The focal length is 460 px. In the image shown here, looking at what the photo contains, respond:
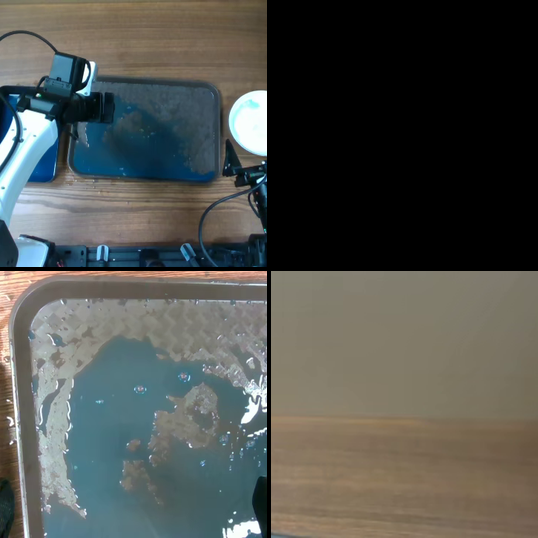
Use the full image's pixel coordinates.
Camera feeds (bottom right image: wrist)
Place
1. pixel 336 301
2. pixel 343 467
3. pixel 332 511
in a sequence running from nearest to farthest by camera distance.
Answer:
pixel 332 511
pixel 343 467
pixel 336 301

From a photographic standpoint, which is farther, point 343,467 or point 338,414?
point 338,414

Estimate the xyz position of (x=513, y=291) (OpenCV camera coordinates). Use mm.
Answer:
(123, -130, 560)

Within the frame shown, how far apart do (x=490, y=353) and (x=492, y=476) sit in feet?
0.556

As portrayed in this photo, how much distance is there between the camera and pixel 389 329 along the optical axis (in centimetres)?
58.2

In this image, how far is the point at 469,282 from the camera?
55.7 centimetres

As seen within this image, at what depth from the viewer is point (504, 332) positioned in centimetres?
58.0

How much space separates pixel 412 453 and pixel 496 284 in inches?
8.61

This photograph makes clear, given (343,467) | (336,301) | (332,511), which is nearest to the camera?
(332,511)

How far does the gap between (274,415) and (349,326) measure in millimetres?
170

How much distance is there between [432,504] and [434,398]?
20.2cm

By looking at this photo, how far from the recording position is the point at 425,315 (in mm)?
574

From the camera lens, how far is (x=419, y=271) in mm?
554

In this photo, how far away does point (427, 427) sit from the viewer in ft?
1.996

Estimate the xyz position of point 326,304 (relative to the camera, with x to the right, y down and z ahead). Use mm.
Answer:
(-98, -125, 571)

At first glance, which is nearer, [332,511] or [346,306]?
[332,511]

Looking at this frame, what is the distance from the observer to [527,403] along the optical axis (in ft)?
2.022

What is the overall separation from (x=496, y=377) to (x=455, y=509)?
0.220 meters

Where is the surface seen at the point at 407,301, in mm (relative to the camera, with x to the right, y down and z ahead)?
(1, -124, 568)

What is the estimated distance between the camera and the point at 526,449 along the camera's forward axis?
553mm

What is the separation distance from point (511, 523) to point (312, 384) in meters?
0.322

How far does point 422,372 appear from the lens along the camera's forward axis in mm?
603
